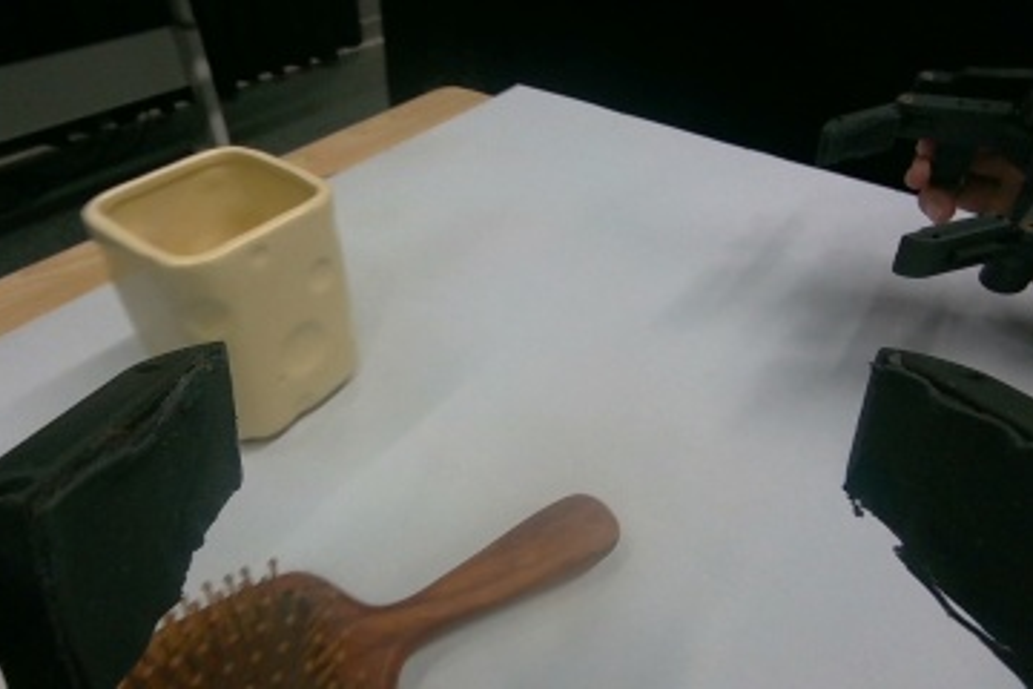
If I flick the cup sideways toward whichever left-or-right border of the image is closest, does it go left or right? Left.
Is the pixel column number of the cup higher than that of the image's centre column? No.
